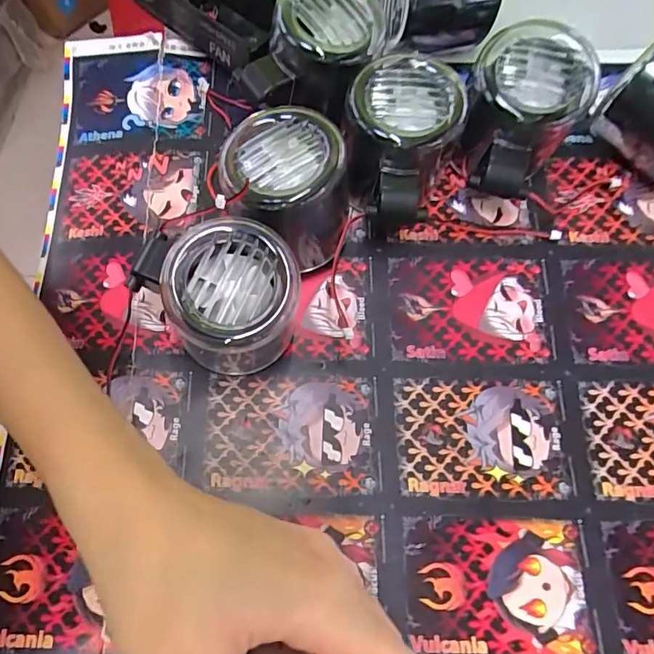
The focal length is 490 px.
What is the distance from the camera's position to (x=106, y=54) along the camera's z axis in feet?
1.023

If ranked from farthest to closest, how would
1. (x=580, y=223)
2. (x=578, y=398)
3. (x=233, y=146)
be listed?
(x=580, y=223) → (x=578, y=398) → (x=233, y=146)

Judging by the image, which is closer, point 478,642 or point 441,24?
point 478,642

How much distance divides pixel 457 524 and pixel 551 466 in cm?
5.5

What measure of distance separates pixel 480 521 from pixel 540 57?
218 millimetres

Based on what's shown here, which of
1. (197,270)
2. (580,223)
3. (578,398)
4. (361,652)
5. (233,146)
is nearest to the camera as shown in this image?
(361,652)

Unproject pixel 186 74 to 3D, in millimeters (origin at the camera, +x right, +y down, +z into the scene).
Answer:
(-87, -153, 307)

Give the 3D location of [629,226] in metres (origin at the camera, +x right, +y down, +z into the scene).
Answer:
(0.161, -0.053, 0.293)

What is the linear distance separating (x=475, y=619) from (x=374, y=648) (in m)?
0.099

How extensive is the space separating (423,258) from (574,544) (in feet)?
0.506

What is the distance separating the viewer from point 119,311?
9.49 inches

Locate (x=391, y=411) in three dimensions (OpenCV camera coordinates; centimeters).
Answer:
(3.0, 4.2, 24.3)

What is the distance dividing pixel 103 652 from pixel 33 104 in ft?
5.155

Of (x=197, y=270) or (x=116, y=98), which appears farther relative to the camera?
(x=116, y=98)

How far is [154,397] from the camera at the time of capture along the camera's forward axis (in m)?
0.229

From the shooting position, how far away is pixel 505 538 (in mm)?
227

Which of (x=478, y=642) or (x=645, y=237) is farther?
(x=645, y=237)

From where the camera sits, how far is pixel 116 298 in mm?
246

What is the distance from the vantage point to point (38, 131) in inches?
55.30

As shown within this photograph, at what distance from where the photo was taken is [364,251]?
0.893 feet

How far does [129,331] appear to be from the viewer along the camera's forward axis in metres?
0.238

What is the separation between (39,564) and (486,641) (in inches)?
7.73

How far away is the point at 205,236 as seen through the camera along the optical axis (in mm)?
203
